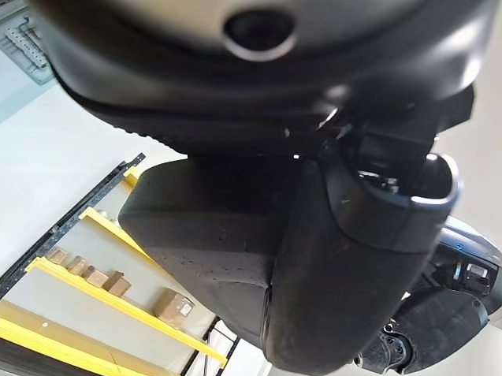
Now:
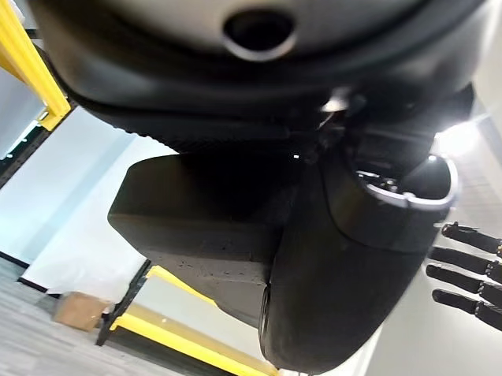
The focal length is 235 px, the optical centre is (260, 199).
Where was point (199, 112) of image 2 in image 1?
on the gripper
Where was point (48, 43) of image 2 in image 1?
on the gripper
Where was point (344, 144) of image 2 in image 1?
on the gripper
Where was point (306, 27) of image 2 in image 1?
on the gripper
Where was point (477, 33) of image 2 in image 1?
on the gripper
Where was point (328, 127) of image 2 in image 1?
on the gripper
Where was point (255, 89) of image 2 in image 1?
on the gripper
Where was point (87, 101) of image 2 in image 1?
on the gripper
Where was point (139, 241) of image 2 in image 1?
on the gripper
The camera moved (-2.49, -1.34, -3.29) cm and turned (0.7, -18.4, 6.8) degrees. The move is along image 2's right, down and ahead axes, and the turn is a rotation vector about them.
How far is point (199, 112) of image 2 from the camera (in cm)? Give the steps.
Same point in image 1: it moves with the camera, so can't triangulate
Depth by eye ≈ 5.9 cm
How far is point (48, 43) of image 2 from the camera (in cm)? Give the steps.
Same point in image 1: it moves with the camera, so can't triangulate
Depth by eye ≈ 4.7 cm
